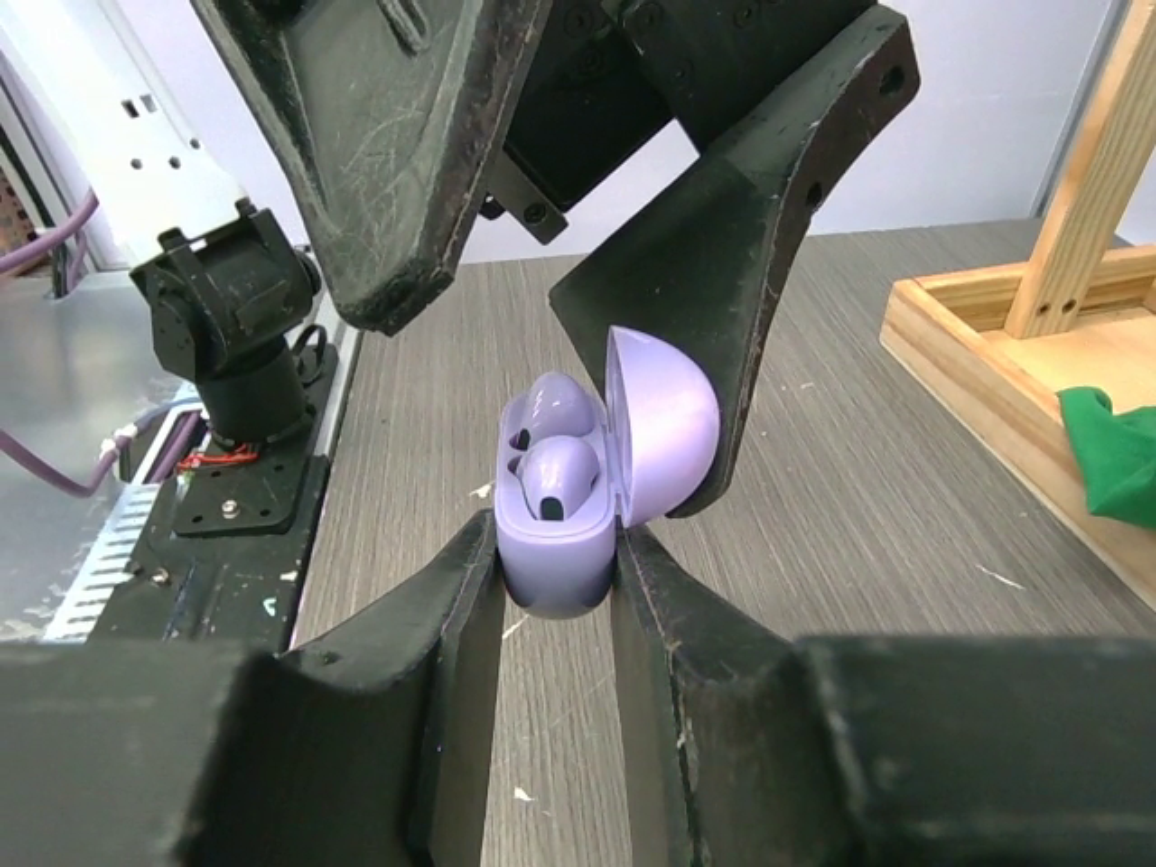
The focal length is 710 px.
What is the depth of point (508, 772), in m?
0.305
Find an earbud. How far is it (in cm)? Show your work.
Location: (560, 468)
Opposite edges: (549, 439), (572, 514)
Apparent size = √((572 - 549)² + (514 - 439)²) = 78 px
True size ≈ 1.3 cm
Depth = focal length × true size / apparent size = 710 × 1.3 / 78 = 11.8 cm
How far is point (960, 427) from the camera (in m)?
0.465
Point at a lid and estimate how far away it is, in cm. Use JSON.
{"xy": [660, 398], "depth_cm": 11.4}
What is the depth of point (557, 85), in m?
0.158
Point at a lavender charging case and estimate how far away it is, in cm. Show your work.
Location: (652, 438)
Opposite edges: (502, 565), (682, 353)
Apparent size = √((682 - 502)² + (565 - 353)²) = 278 px
True size ≈ 4.7 cm
Depth = focal length × true size / apparent size = 710 × 4.7 / 278 = 12.0 cm
